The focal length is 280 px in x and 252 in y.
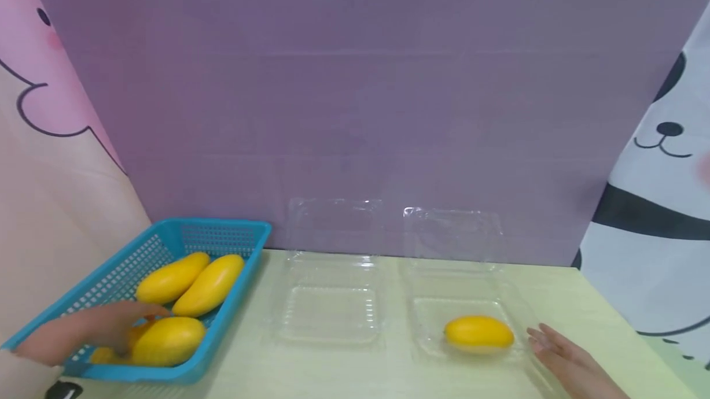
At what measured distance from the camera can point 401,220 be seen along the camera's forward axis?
1.985ft

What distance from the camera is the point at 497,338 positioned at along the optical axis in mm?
454

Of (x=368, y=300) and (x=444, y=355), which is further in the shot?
(x=368, y=300)

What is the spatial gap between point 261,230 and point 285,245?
7.5 centimetres

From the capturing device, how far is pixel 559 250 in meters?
0.626

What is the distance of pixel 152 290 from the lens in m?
0.485

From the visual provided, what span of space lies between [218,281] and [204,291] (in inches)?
1.11

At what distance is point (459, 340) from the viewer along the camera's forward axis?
452mm

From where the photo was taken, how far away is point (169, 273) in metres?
0.515

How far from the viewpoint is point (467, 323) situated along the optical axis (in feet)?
1.501

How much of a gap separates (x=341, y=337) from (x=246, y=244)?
30.7 cm

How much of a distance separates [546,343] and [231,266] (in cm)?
55.9

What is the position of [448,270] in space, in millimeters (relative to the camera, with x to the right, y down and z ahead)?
(197, 166, 587)

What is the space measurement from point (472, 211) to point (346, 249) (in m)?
0.291

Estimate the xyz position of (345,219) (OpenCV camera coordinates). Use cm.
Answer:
(-2.1, 4.9, 61.8)

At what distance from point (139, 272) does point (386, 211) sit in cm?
50.9

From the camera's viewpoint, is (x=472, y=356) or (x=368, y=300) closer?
(x=472, y=356)

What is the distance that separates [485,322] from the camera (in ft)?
1.509

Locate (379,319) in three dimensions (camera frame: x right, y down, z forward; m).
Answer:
(0.046, 0.245, 0.512)

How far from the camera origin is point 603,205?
0.584m
